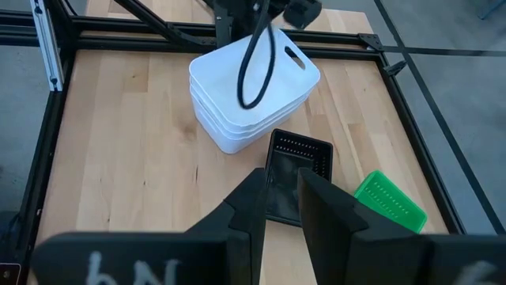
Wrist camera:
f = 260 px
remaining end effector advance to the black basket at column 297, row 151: 355 millimetres
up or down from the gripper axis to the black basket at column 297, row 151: Down
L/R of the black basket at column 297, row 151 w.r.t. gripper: Right
